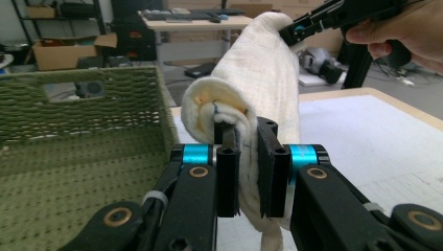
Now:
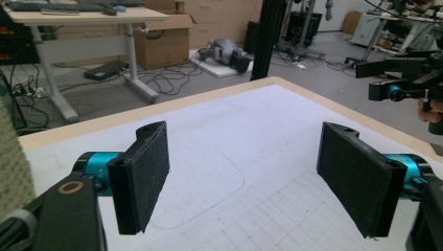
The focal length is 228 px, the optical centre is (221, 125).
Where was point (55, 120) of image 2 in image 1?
hidden
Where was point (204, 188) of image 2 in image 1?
hidden
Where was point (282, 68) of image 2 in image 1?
[382, 82]
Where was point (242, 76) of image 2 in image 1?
[332, 87]
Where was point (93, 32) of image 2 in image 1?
[197, 37]
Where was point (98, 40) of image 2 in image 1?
[201, 43]
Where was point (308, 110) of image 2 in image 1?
[405, 124]
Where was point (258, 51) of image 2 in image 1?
[354, 63]
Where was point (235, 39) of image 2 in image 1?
[329, 48]
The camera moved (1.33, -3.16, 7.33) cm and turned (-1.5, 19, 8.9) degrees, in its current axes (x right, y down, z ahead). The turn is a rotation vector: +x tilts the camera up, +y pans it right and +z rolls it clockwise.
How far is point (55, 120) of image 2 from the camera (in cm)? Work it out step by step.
Match in image 1: hidden, so can't triangulate
Estimated depth ≈ 145.7 cm
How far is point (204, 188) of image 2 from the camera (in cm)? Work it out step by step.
Match in image 1: hidden, so can't triangulate
Estimated depth ≈ 30.4 cm
